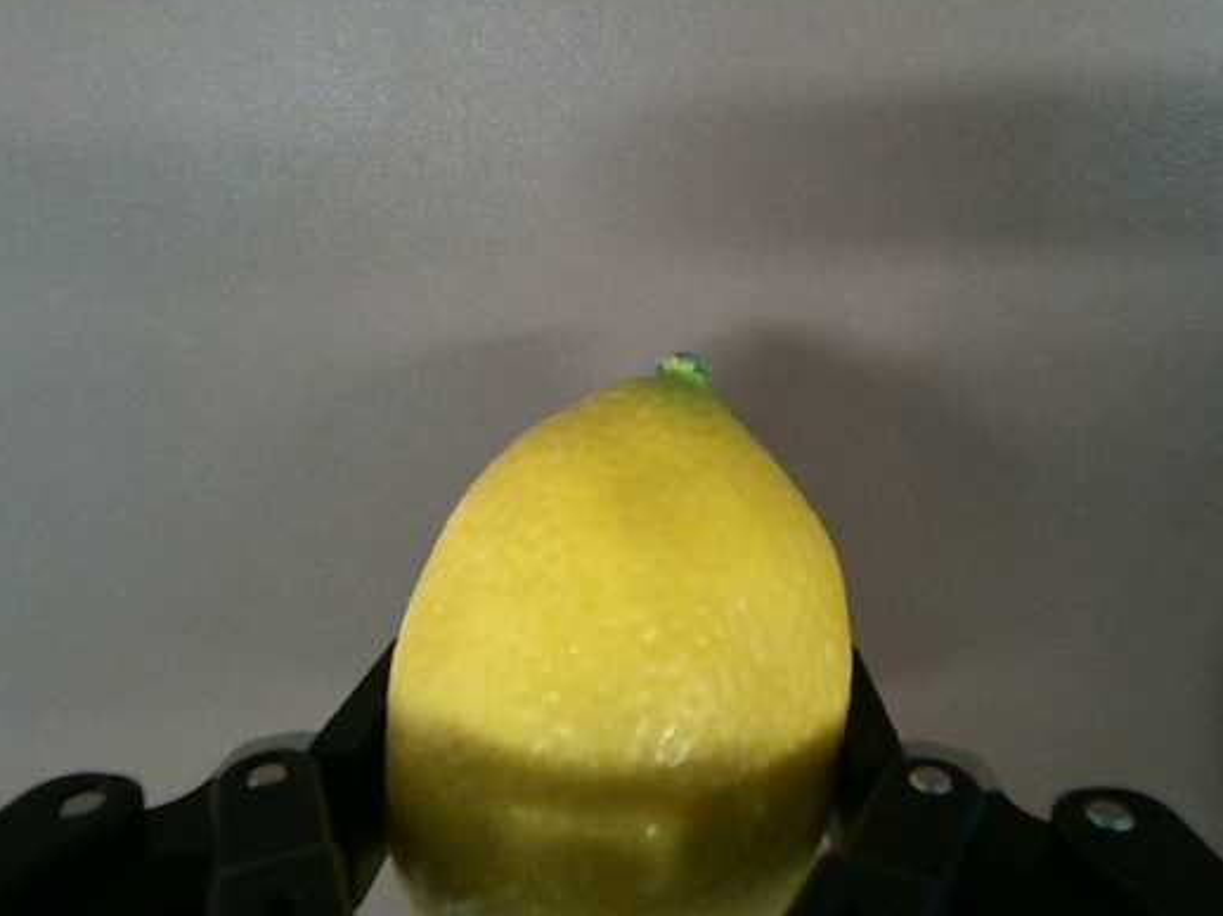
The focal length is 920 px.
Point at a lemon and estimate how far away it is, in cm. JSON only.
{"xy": [623, 659], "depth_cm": 10.5}
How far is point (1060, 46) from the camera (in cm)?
17.4
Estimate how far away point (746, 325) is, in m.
0.19
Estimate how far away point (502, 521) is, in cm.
12.1
